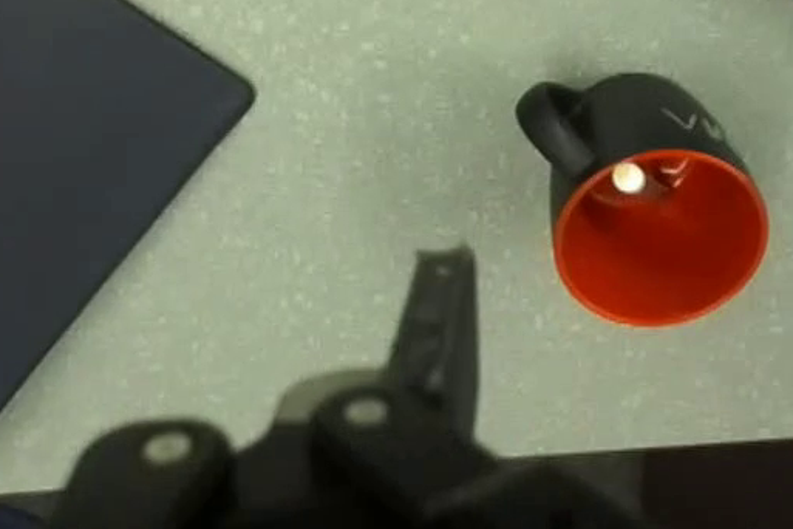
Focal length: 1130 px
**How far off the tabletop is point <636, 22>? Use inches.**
0.0 inches

